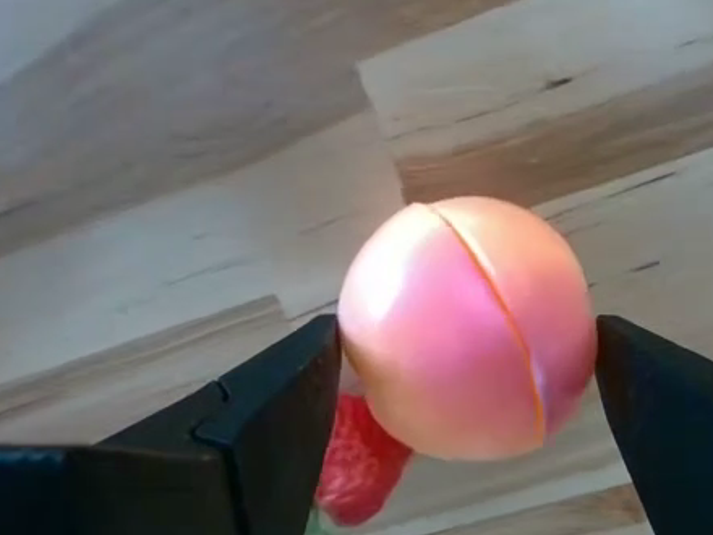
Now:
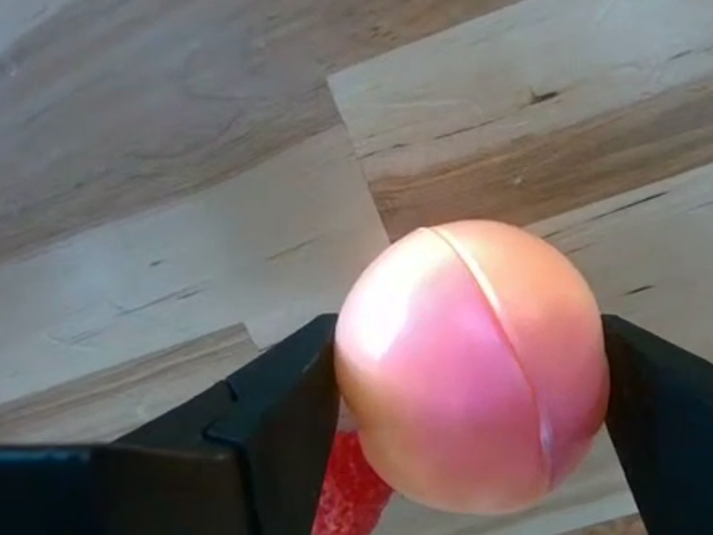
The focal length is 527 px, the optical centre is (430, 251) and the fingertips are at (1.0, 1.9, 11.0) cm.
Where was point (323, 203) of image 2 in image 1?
[352, 181]
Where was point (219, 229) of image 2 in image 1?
[256, 206]
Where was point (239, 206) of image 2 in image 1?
[274, 184]
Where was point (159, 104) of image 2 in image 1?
[202, 90]
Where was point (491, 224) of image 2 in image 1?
[487, 201]
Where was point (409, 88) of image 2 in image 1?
[432, 75]
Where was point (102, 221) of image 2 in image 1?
[149, 197]
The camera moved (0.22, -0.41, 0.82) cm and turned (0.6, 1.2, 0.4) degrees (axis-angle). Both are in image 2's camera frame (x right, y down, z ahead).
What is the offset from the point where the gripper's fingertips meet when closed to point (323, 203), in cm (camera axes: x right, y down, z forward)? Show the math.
Same point in image 1: (352, 181)
Lens distortion: small
Without the rotation = (352, 181) rotated by (-0.6, -1.2, -0.4) degrees = (340, 187)
Shift in x = 340 - 323 = 17 px
Pixels from centre = 340 - 430 = -90 px
Depth = (focal length * move right - pixels from centre * move ahead) / shift = (527 * 0.22 - (-90) * 0.82) / 17 = (115.94 - (-73.8)) / 17 = 189.74 / 17 = 11.2 cm
Right of the camera = (x - centre x) * depth / focal length = (323 - 430) * 11.2 / 527 = -2.3 cm
Down from the camera = (y - centre y) * depth / focal length = (203 - 251) * 11.2 / 527 = -1.0 cm
From the fingertips = (right, down, depth) - fingertips = (-2.3, -1.0, 11.2) - (1.0, 1.9, 11.0) = (-3.3, -2.9, 0.2) cm
Between the fingers? no
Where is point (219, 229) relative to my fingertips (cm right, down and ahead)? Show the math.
Same point in image 1: (256, 206)
Lens distortion: small
Without the rotation = (256, 206) rotated by (-0.6, -1.2, -0.4) degrees = (244, 213)
Shift in x = 244 - 219 = 25 px
Pixels from centre = 244 - 430 = -186 px
Depth = (focal length * move right - pixels from centre * move ahead) / shift = (527 * 0.22 - (-186) * 0.82) / 25 = (115.94 - (-152.52)) / 25 = 268.46 / 25 = 10.7 cm
Right of the camera = (x - centre x) * depth / focal length = (219 - 430) * 10.7 / 527 = -4.3 cm
Down from the camera = (y - centre y) * depth / focal length = (229 - 251) * 10.7 / 527 = -0.4 cm
From the fingertips = (right, down, depth) - fingertips = (-4.3, -0.4, 10.7) - (1.0, 1.9, 11.0) = (-5.3, -2.3, -0.3) cm
Between the fingers? no
